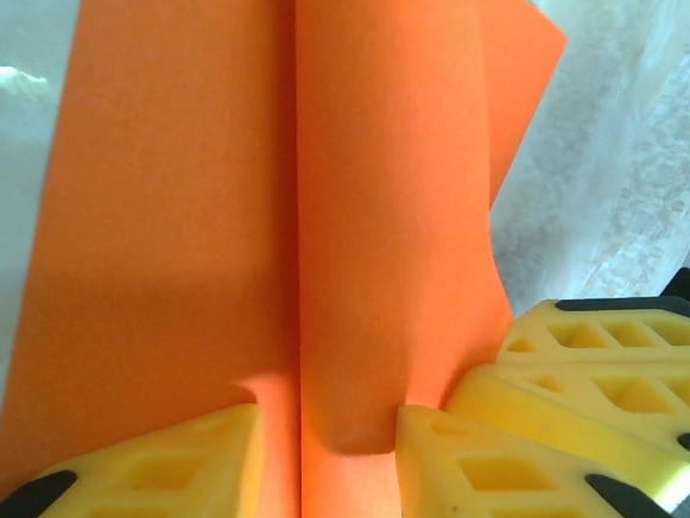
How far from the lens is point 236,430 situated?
0.08 metres

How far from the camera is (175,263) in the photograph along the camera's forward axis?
2.66 inches

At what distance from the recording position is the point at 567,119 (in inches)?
5.73

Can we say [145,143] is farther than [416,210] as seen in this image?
No

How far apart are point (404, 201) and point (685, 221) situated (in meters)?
0.41

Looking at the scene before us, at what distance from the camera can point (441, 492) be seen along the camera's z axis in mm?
62

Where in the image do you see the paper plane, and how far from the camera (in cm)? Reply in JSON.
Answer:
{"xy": [190, 203], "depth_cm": 6.6}

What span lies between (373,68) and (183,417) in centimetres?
6.5

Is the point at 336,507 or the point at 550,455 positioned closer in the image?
the point at 550,455

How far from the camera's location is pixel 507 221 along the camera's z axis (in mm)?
142

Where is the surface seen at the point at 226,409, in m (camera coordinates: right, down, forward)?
(-0.022, 0.027, 0.084)

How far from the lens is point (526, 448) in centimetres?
7.2

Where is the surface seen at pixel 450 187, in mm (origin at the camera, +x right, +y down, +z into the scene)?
(20, -13, 88)

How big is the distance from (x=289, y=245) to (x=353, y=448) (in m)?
0.04

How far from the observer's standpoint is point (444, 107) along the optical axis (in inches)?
3.23

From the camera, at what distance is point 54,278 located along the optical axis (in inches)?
2.21

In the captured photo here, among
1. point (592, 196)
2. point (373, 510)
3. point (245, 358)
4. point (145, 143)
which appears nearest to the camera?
point (145, 143)

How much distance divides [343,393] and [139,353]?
0.04m
